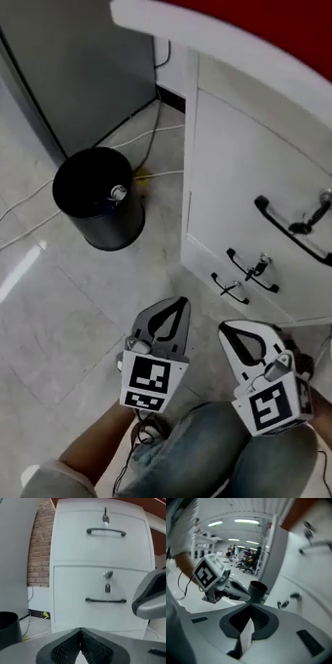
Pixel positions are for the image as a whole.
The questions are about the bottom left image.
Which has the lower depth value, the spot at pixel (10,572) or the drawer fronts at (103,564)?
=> That would be the drawer fronts at (103,564).
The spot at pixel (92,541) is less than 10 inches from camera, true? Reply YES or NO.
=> YES
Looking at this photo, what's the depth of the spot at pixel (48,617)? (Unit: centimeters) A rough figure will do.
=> The camera is 74 centimeters from the spot at pixel (48,617).
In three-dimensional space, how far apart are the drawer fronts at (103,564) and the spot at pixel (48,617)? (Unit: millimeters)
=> roughly 815 millimeters
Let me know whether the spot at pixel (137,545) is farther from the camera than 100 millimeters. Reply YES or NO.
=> YES
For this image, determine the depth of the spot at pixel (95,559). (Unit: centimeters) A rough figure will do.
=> The spot at pixel (95,559) sits about 21 centimeters away.
